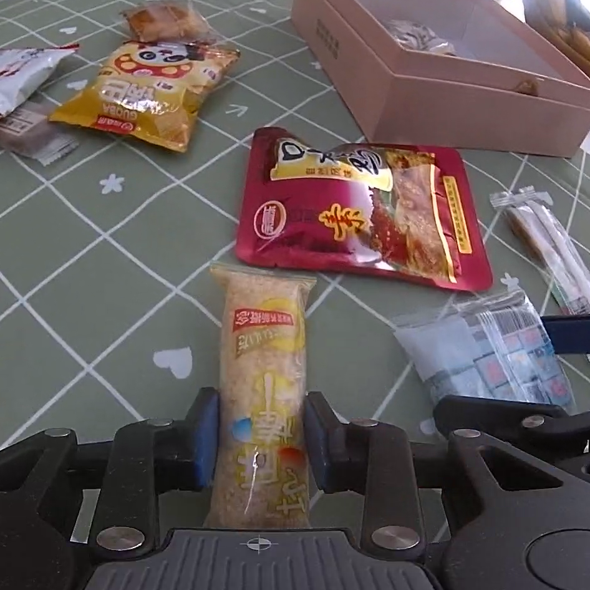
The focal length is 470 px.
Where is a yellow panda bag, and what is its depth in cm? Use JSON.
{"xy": [144, 96], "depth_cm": 24.0}
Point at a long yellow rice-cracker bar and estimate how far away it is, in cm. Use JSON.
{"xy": [262, 340], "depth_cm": 14.4}
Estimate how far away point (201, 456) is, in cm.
9.7
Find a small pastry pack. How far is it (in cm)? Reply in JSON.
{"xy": [163, 19], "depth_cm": 31.2}
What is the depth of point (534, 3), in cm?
138.7
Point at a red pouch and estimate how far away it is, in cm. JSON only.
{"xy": [355, 203], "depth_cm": 21.8}
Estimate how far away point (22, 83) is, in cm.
24.7
